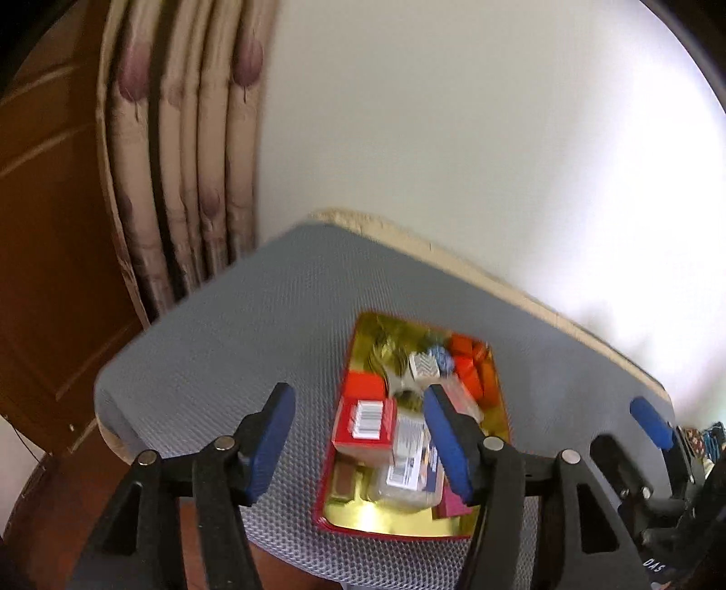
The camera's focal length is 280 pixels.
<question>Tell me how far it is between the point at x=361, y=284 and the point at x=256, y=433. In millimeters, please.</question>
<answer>It comes to 379 mm.</answer>
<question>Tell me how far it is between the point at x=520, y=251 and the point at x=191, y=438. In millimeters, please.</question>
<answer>It comes to 652 mm.</answer>
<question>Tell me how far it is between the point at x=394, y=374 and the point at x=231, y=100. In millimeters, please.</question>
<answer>It comes to 697 mm.</answer>
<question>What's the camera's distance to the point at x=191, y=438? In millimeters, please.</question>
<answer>Depth: 218 mm.</answer>
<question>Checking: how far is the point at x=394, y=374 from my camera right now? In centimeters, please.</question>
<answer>I'd estimate 30.2 cm.</answer>
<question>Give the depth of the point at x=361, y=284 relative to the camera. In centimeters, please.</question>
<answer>That's 44.6 cm.</answer>
